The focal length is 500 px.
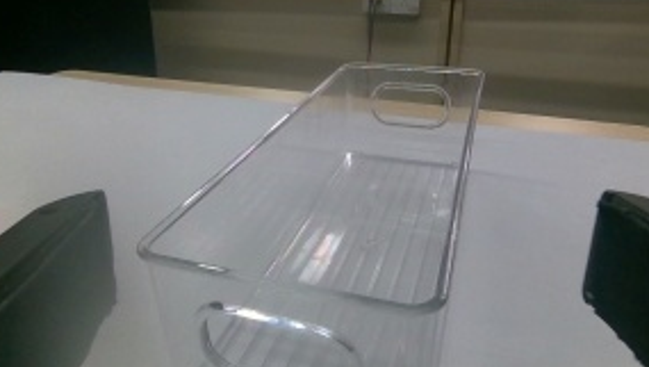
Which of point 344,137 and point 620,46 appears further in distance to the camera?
point 620,46

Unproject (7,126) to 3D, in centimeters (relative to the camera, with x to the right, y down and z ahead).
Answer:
(-31.2, -5.6, 46.9)

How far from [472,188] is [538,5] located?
1222 millimetres

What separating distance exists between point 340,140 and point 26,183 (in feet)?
0.790

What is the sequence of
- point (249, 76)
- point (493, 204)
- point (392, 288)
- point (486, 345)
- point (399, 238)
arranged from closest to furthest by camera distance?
1. point (486, 345)
2. point (392, 288)
3. point (399, 238)
4. point (493, 204)
5. point (249, 76)

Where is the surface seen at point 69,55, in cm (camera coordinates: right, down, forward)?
(-75.4, -37.7, 141.3)

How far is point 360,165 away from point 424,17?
3.980ft

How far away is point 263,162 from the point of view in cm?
24.7

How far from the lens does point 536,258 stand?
0.279m

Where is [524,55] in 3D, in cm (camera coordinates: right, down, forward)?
(57.3, -36.6, 143.7)

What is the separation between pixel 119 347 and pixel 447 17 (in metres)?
1.422

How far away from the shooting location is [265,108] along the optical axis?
1.660ft

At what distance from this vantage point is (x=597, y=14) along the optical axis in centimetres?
132.8

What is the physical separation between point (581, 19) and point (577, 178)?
119.3 centimetres

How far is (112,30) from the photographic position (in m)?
1.388

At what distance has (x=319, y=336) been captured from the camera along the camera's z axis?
154 millimetres

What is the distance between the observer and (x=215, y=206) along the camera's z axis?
0.677 feet

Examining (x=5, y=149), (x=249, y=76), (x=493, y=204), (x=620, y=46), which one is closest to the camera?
(x=493, y=204)

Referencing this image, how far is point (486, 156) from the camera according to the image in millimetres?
394

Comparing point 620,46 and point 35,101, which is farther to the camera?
point 620,46

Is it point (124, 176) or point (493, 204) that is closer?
point (493, 204)

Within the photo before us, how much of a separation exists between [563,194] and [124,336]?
286 mm

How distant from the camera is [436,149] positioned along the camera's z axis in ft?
1.243
